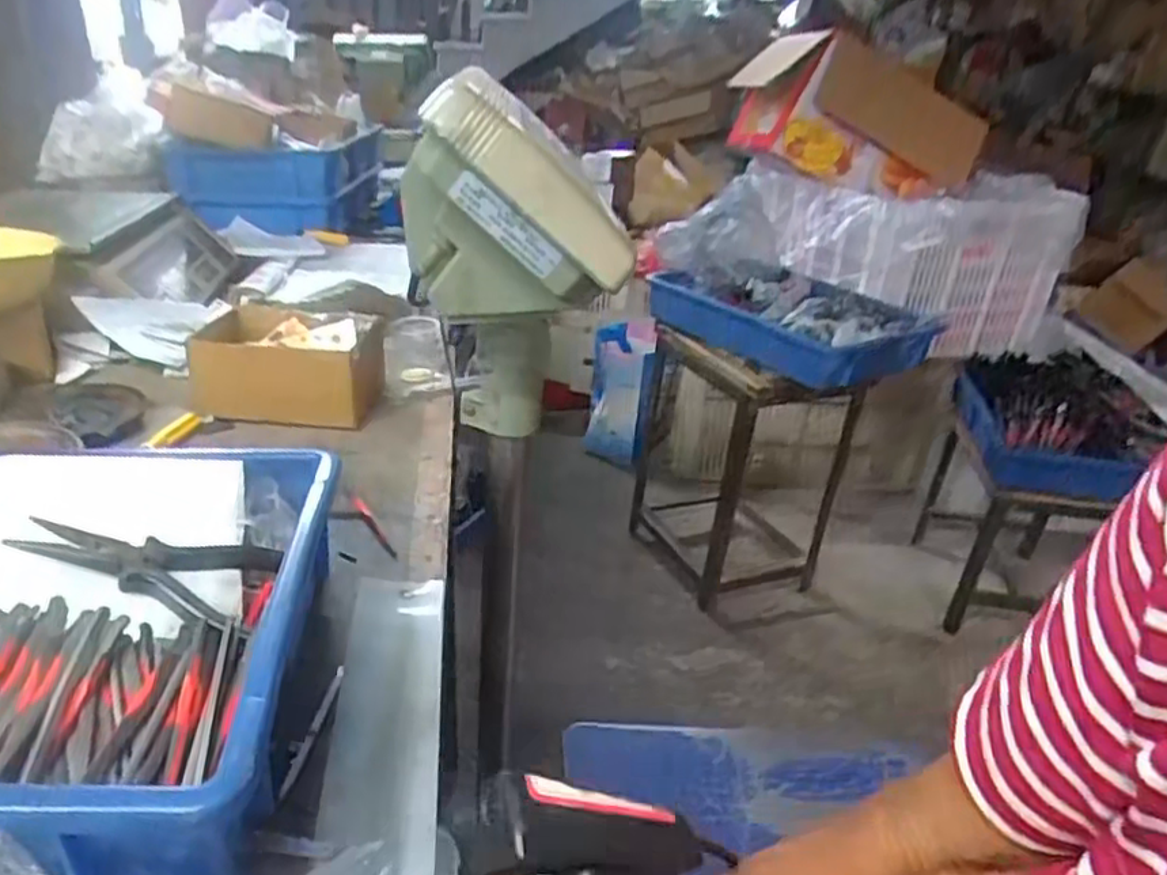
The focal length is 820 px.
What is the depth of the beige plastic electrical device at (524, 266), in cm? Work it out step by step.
Edges: (424, 105), (536, 429)
True span ≈ 23.7 cm
Span in the image = √((536 - 424)² + (429 - 105)²) = 343 px
Depth = focal length × true span / span in the image = 820 × 23.7 / 343 = 56.7 cm
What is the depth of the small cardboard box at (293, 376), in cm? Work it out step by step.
Edges: (187, 357), (384, 372)
True span ≈ 17.8 cm
Span in the image = √((384 - 187)² + (372 - 357)²) = 198 px
Depth = focal length × true span / span in the image = 820 × 17.8 / 198 = 73.7 cm
